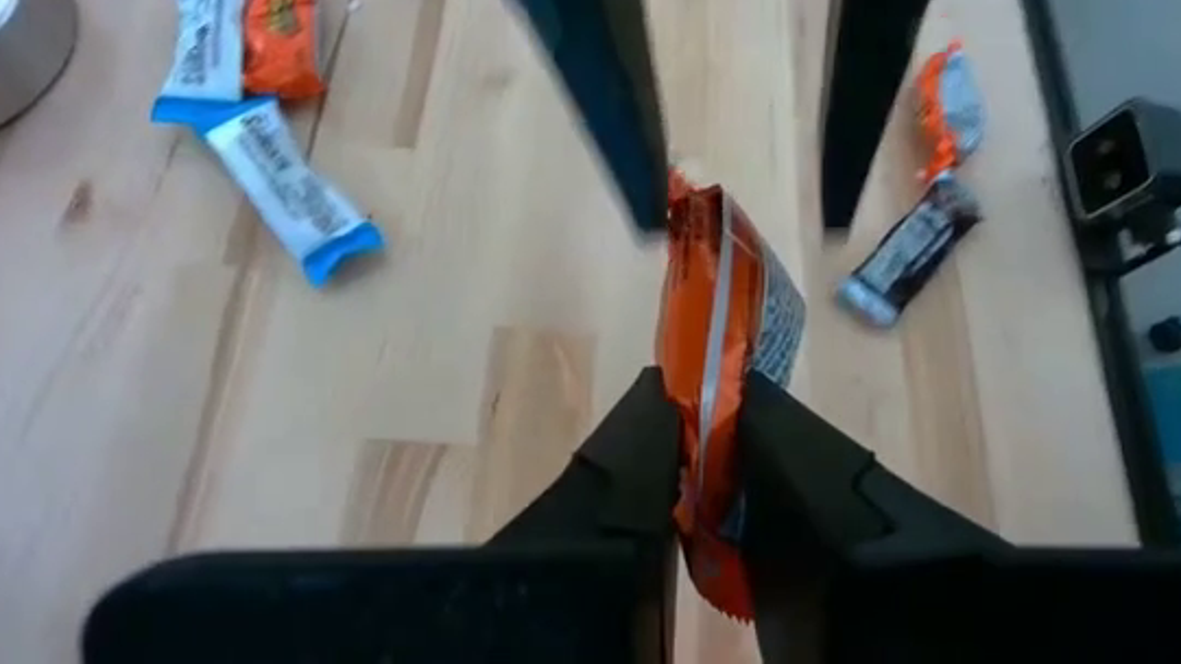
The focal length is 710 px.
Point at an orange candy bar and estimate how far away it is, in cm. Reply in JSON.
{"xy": [280, 1], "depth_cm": 31.8}
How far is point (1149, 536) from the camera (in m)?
0.292
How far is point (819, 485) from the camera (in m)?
0.069
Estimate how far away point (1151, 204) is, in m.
0.309
